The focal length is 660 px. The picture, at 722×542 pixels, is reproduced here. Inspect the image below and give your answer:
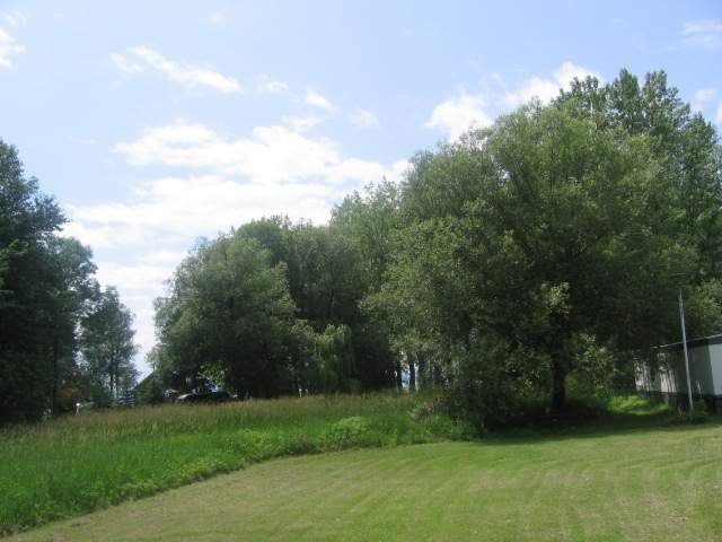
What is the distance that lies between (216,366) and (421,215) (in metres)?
22.2

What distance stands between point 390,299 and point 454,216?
4.35m

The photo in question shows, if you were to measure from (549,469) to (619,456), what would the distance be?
192 cm

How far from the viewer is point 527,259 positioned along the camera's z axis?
23.3 meters

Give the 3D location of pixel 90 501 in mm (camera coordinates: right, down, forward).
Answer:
(-4857, 4147, 11891)

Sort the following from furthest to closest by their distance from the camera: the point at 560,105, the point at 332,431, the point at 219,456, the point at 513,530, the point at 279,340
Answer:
the point at 279,340 > the point at 560,105 > the point at 332,431 > the point at 219,456 > the point at 513,530

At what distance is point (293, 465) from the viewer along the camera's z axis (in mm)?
16719

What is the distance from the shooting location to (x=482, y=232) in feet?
77.5

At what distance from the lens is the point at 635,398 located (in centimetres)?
3162

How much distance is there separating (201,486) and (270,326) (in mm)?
29179

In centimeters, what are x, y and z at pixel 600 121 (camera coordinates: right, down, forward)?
(1176, -733, 3244)

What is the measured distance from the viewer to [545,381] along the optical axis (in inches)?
888

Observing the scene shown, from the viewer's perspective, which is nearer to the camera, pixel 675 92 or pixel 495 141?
pixel 495 141

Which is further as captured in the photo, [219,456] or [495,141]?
[495,141]

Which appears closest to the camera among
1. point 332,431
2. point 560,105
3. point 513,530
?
point 513,530

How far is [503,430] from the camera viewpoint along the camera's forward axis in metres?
22.3

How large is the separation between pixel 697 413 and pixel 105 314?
170 feet

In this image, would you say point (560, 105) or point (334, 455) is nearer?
point (334, 455)

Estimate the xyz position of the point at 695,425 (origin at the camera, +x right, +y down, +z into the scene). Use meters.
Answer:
(9.67, 4.45, 19.12)

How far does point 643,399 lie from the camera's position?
31.3m

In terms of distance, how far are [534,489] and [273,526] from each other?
412 cm

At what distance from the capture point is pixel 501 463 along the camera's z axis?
14078 mm

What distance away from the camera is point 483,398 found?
71.1 ft
